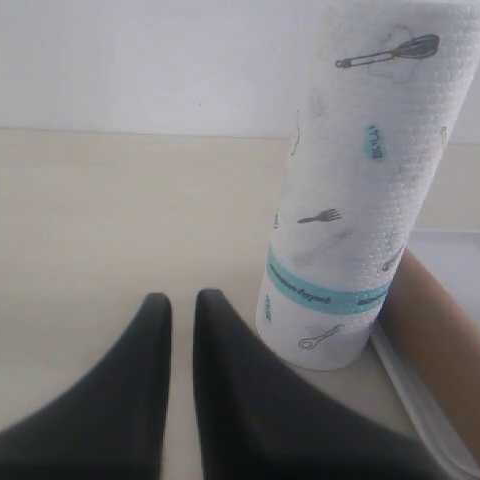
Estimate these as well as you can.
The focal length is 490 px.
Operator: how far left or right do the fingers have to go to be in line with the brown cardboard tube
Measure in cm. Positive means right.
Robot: 16.5
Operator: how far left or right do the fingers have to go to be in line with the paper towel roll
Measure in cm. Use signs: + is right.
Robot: 8.9
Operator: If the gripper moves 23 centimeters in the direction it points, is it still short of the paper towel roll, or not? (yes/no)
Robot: No.
